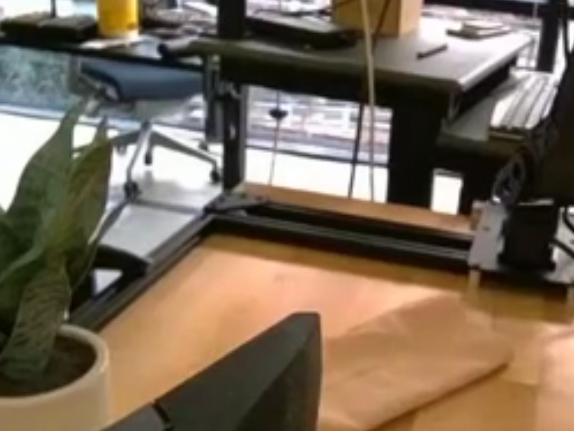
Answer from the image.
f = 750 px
### So how far away from us is the point at (559, 229) in this picture? No need to be exact.
About 820 mm from the camera.

### Please report the distance between the lens and the point at (252, 187). No need to be exact.
Roughly 1010 mm.

### How far from the camera would you say the point at (10, 402) is? No need to be exact.
It's roughly 485 mm from the lens.

### Depth of the point at (153, 40) from the viewer? No need to be exact.
I'd say 2193 mm.

### Is the separation between the point at (397, 100) and the camera under 2000 mm? (Y/N)
Y

### Note to self: check how much farther the point at (14, 86) is from the camera than the point at (540, 17). No need to be exact.
Roughly 823 mm farther from the camera.

